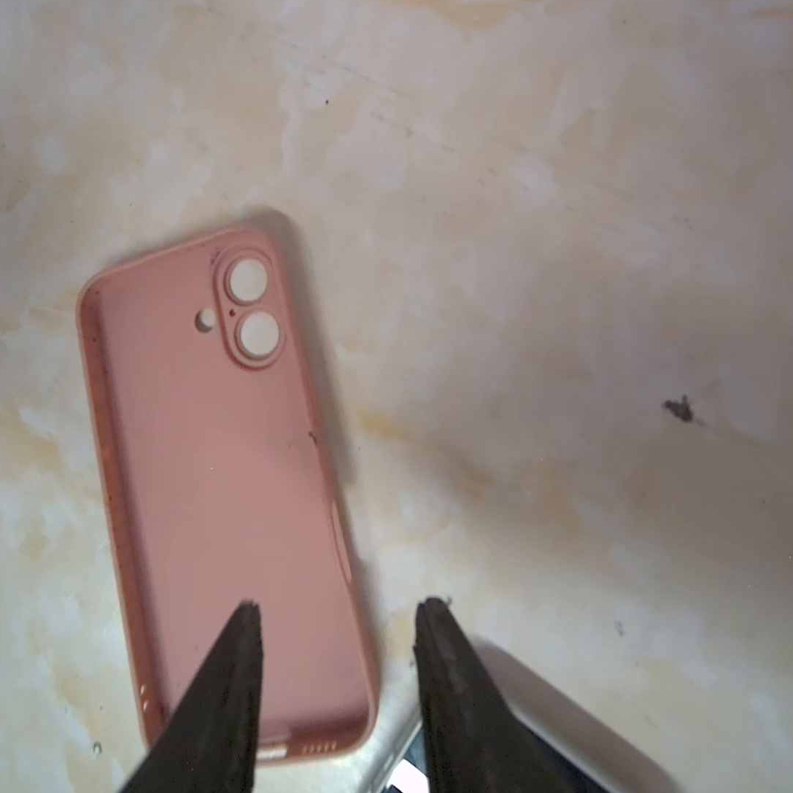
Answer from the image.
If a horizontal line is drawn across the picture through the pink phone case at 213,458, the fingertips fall below it.
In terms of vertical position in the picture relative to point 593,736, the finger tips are further up.
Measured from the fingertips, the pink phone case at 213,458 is 8.2 centimeters away.
